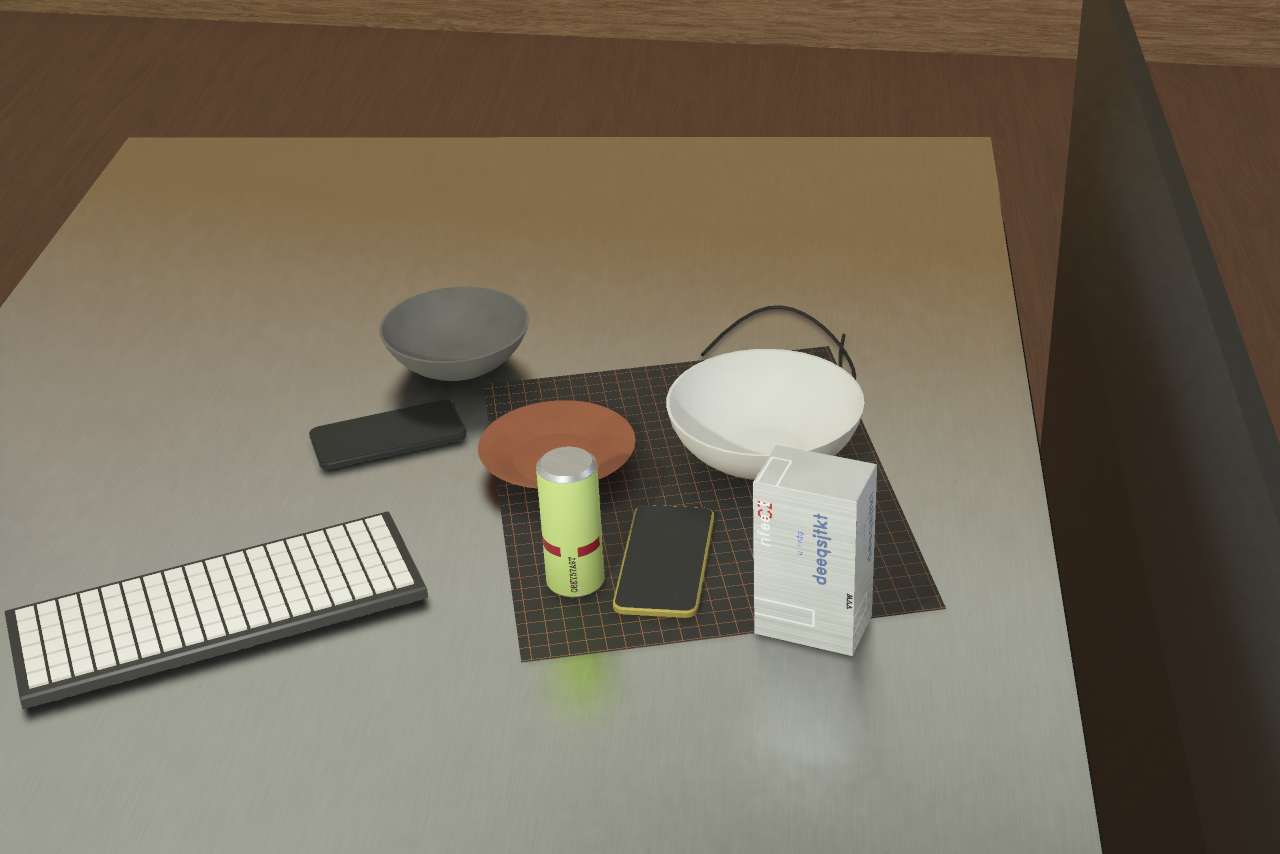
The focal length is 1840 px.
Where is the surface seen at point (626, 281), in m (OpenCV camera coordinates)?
(-0.016, -0.169, 2.140)

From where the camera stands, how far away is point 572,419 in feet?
6.163

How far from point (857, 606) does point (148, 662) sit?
61.0 centimetres

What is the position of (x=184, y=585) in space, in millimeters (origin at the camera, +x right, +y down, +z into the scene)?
(-413, 144, 1670)

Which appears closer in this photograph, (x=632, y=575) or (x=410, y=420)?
(x=632, y=575)

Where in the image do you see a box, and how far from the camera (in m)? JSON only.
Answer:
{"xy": [814, 548], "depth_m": 1.527}

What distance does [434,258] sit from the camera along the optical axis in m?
2.207

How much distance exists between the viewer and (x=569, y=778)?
146.8cm

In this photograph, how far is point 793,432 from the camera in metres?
1.855

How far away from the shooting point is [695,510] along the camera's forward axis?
5.726 feet

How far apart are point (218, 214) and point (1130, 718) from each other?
4.136ft

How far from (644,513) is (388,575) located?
24.9 cm

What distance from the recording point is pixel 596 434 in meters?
1.861

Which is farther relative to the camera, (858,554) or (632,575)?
(632,575)

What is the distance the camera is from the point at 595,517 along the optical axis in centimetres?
161.8

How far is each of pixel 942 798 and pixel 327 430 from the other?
2.538ft

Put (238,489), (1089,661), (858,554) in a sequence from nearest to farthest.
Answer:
(858,554) → (238,489) → (1089,661)

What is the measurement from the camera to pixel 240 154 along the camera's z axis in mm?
2477
